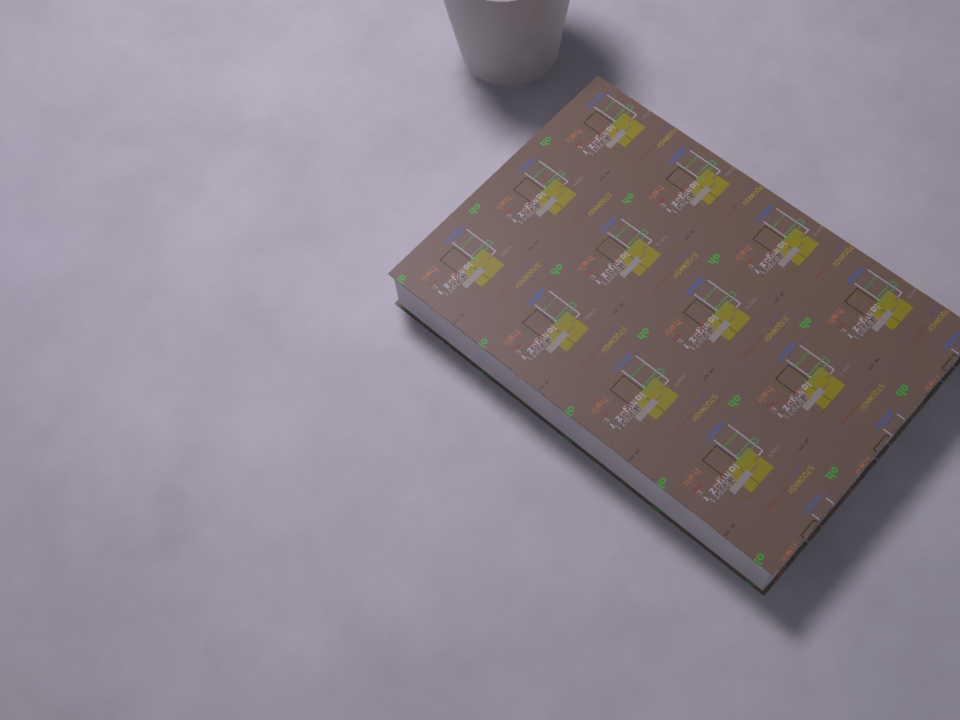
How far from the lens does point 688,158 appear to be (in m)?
0.731

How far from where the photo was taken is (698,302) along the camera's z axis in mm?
691

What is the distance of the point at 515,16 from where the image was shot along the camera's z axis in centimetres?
73.2

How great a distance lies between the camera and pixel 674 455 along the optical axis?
654 mm

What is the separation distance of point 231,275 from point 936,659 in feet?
1.335

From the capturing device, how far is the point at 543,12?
2.421 ft

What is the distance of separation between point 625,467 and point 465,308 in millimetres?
114

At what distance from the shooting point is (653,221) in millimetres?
715

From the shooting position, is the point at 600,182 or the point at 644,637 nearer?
the point at 644,637

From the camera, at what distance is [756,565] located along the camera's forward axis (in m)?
0.636

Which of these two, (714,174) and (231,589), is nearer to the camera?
(231,589)

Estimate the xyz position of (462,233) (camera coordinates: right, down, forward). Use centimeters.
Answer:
(-0.9, -6.6, 71.7)

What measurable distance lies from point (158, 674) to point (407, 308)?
22.4 cm

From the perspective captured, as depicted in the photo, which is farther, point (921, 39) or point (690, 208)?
point (921, 39)

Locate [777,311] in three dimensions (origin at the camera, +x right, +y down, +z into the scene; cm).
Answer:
(14.8, -2.4, 68.7)

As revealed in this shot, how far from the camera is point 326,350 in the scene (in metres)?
0.726

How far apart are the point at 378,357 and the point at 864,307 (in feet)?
0.812
